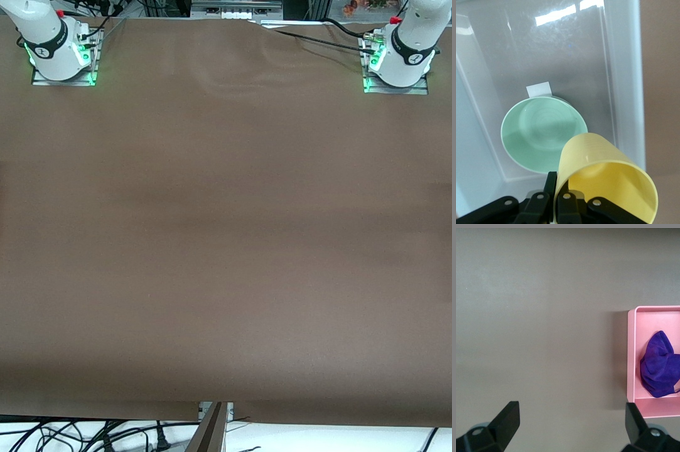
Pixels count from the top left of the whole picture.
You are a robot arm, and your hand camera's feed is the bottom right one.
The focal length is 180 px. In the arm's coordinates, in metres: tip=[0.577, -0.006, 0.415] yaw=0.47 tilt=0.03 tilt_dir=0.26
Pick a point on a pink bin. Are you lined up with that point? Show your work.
Pink bin: pixel (632, 358)
Going straight down, the gripper lands at: (577, 343)
Error right in the picture ≈ 0.158 m
Error up in the picture ≈ -0.036 m
Picture right, in the arm's axes = (cos(yaw), sin(yaw)) = (cos(0.47), sin(0.47)) = (0.892, 0.453)
Picture up, in the arm's axes = (-sin(yaw), cos(yaw)) = (-0.453, 0.892)
Move = error right · picture right + error up · picture up = 0.158 · (0.892, 0.453) + (-0.036) · (-0.453, 0.892) = (0.157, 0.039) m
Target = tip + move = (0.577, -0.006) + (0.157, 0.039) = (0.734, 0.033) m
Distance to move = √(0.157² + 0.039²) = 0.162 m
Lined up (within 0.02 m)? 0.162 ≥ 0.02, so no
